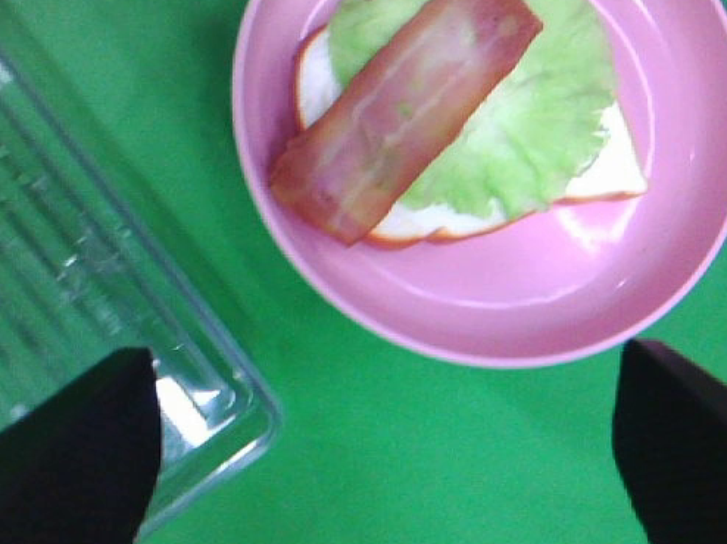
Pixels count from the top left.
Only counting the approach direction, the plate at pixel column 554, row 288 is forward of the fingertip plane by 17.2 centimeters.
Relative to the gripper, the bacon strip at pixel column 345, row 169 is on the left.
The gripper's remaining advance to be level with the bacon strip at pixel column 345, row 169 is 15.9 centimeters.
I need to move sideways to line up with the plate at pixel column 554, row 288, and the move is 7.4 centimeters to the right.
